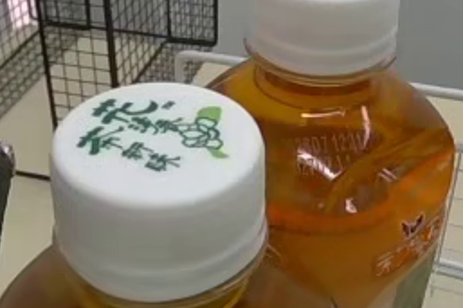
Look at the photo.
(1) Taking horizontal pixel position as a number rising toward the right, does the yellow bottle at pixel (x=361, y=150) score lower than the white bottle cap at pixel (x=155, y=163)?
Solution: No
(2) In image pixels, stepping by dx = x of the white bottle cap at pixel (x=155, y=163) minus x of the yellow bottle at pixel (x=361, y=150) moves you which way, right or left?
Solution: Left
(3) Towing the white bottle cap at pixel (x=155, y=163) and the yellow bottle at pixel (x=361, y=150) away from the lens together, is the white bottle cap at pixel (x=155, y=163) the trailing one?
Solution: Yes
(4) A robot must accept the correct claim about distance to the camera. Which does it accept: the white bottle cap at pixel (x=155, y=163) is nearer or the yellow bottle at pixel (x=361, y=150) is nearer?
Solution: The white bottle cap is nearer
